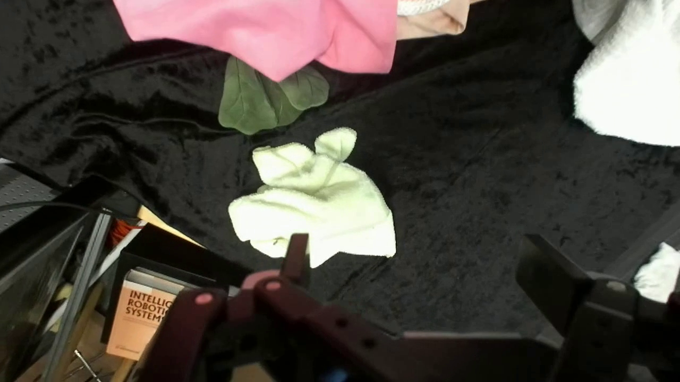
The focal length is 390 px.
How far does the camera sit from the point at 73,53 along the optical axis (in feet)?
1.290

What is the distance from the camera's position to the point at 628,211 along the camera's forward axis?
0.474 metres

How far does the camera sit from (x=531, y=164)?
0.446 m

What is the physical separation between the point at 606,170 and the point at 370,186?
285 millimetres

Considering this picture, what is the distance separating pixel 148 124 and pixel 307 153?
175 millimetres

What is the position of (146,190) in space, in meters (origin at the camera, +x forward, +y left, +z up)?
(0.439, 0.220, 0.003)

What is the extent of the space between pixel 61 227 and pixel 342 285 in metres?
0.315

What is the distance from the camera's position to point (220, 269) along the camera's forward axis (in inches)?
40.57

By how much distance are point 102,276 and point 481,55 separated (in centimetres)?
168.4

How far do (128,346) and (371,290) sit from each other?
81.4 centimetres

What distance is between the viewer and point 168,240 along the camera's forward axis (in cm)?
104.8

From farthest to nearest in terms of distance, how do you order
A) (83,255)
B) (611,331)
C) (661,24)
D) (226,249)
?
1. (83,255)
2. (226,249)
3. (661,24)
4. (611,331)

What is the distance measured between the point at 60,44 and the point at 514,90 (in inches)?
18.33

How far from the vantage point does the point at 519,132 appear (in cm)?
43.1

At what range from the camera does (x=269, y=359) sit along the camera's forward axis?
0.114 m

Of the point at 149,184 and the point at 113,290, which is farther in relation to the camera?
the point at 113,290

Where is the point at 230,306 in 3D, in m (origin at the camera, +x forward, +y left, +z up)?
(0.112, 0.032, -0.033)

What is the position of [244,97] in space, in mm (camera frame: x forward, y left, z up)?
(386, 96, 94)

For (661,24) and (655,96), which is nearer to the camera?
(661,24)

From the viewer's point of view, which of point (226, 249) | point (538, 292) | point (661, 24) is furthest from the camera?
point (226, 249)

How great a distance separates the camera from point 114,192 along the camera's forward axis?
0.418m

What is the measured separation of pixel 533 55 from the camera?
0.397m
